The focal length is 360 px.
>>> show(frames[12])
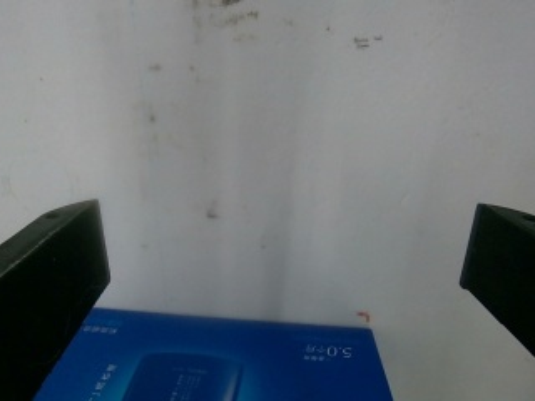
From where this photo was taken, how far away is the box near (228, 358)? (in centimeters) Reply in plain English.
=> 23.8 cm or so.
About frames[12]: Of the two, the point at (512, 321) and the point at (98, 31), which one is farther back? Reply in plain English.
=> Probably the point at (98, 31).
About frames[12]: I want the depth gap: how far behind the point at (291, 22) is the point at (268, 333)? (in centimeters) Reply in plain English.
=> Approximately 5.1 cm.
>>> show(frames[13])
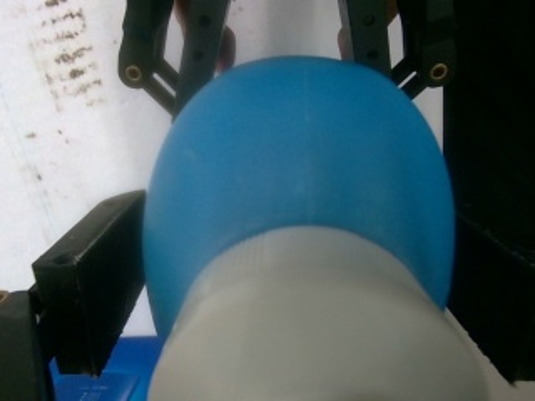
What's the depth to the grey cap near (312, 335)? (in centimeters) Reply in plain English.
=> 4.8 cm, roughly.
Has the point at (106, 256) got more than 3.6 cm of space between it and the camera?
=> Yes
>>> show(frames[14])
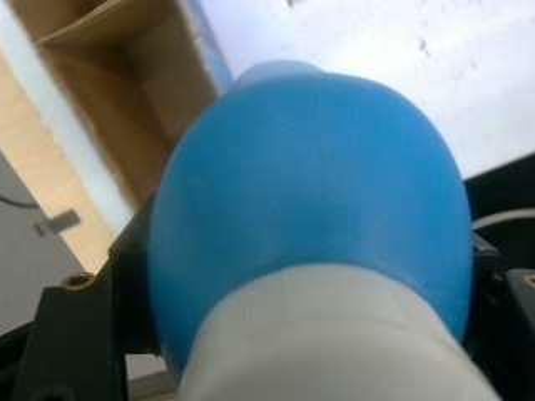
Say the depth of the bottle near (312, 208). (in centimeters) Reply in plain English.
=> Looks like 6.9 cm.
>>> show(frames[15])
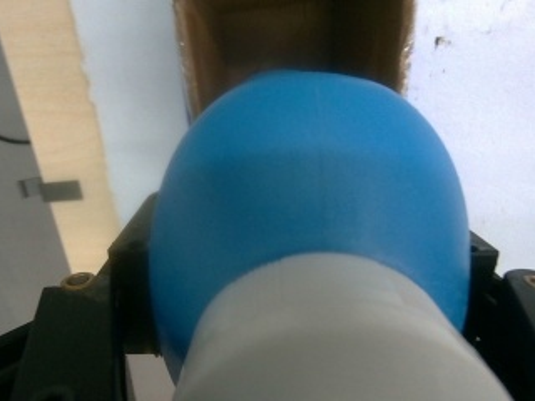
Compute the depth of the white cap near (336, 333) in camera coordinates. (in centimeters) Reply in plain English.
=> 5.5 cm or so.
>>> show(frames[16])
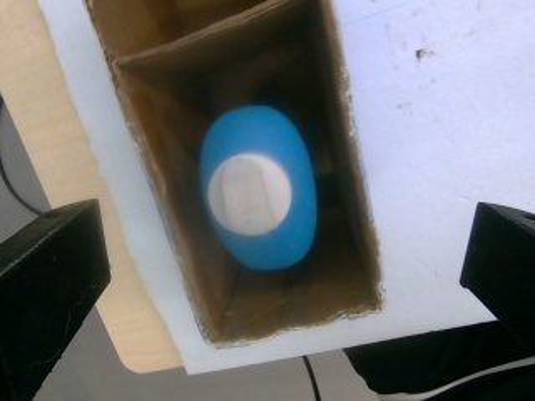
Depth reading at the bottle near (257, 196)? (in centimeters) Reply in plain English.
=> About 13.8 cm.
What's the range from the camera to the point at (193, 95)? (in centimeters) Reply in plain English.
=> About 27.0 cm.
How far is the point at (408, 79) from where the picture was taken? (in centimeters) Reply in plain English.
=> 30.6 cm or so.
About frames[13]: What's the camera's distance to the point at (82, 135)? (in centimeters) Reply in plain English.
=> 25.7 cm or so.
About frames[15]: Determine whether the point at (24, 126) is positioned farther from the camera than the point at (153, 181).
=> Yes
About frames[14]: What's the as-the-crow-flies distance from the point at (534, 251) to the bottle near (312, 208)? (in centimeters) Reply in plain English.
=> I'd say 59.1 cm.
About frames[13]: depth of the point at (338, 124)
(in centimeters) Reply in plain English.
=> Around 7.4 cm.
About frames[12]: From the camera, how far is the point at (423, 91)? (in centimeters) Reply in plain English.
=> About 22.2 cm.
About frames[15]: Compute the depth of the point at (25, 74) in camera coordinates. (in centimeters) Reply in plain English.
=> The depth is 32.8 cm.
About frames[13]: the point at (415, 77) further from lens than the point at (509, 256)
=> Yes
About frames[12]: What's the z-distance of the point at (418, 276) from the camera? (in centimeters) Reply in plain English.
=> Around 26.1 cm.
